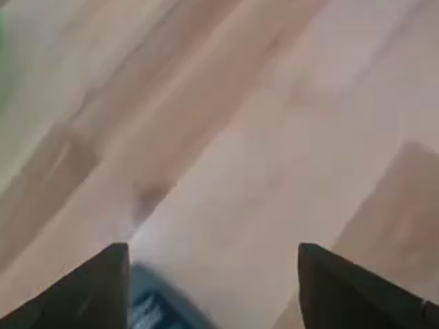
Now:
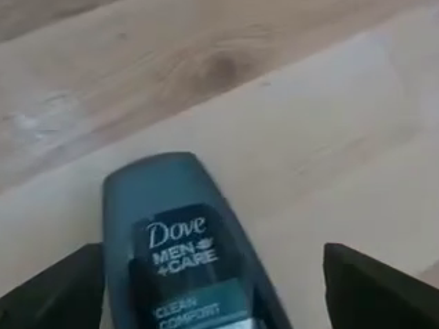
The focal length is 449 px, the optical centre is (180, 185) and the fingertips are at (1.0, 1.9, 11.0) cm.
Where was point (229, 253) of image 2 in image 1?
[169, 310]
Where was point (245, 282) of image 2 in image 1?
[180, 323]
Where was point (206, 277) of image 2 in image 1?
[160, 328]
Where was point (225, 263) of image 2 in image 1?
[168, 316]
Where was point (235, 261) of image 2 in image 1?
[173, 313]
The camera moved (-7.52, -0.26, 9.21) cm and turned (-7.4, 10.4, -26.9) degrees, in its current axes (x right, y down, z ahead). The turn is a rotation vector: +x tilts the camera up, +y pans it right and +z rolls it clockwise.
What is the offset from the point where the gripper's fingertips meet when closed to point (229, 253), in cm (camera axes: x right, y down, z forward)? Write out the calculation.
Match in image 1: (169, 310)
Lens distortion: small
Corrected for the turn = (169, 310) rotated by (7.4, -10.4, 26.9) degrees = (47, 217)
Parallax in x = 47 - 229 = -182 px
Pixels from centre = 47 - 180 = -133 px
Depth = (focal length · move right - pixels from centre · move ahead) / parallax = (449 · (-7.52) - (-133) · 9.21) / (-182) = (-3376.48 - (-1224.93)) / (-182) = -2151.55 / (-182) = 11.8 cm
Right of the camera = (x - centre x) · depth / focal length = (229 - 180) · 11.8 / 449 = 1.3 cm
Down from the camera = (y - centre y) · depth / focal length = (253 - 185) · 11.8 / 449 = 1.8 cm
From the fingertips = (right, down, depth) - fingertips = (1.3, 1.8, 11.8) - (1.0, 1.9, 11.0) = (0.3, -0.1, 0.8) cm
Between the fingers? maybe
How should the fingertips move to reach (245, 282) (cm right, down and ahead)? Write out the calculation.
Match in image 1: (180, 323)
Lens distortion: small
Corrected for the turn = (180, 323) rotated by (7.4, -10.4, 26.9) degrees = (52, 233)
Parallax in x = 52 - 245 = -193 px
Pixels from centre = 52 - 180 = -128 px
Depth = (focal length · move right - pixels from centre · move ahead) / parallax = (449 · (-7.52) - (-128) · 9.21) / (-193) = (-3376.48 - (-1178.88)) / (-193) = -2197.6 / (-193) = 11.4 cm
Right of the camera = (x - centre x) · depth / focal length = (245 - 180) · 11.4 / 449 = 1.7 cm
Down from the camera = (y - centre y) · depth / focal length = (282 - 185) · 11.4 / 449 = 2.5 cm
From the fingertips = (right, down, depth) - fingertips = (1.7, 2.5, 11.4) - (1.0, 1.9, 11.0) = (0.7, 0.6, 0.4) cm
Between the fingers? yes
